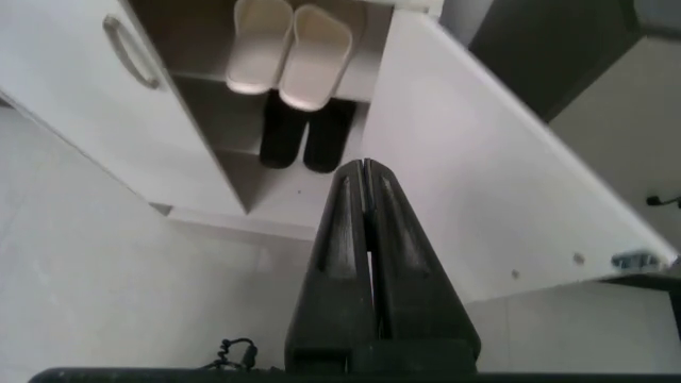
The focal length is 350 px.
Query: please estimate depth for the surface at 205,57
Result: About 51.1 cm from the camera.
